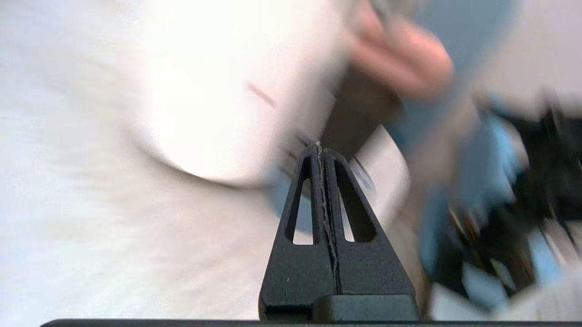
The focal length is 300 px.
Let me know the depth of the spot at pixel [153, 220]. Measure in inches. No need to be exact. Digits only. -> 13
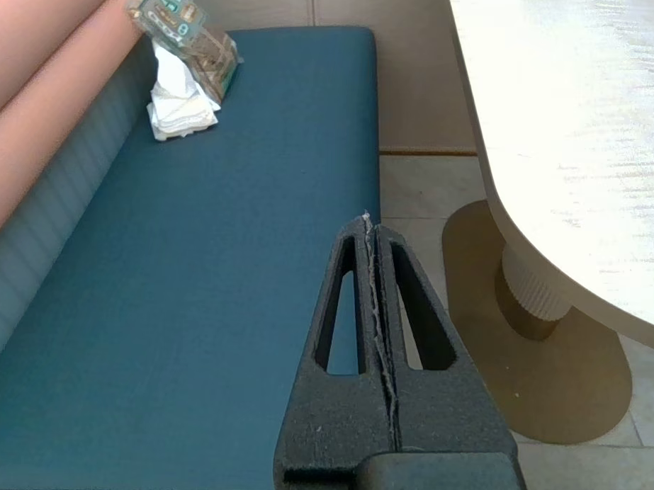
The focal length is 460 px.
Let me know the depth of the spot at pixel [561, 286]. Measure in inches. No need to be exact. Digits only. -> 13
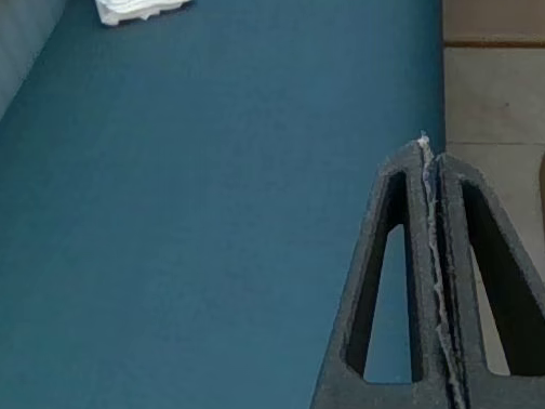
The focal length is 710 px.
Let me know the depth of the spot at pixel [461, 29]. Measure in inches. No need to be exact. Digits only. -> 65
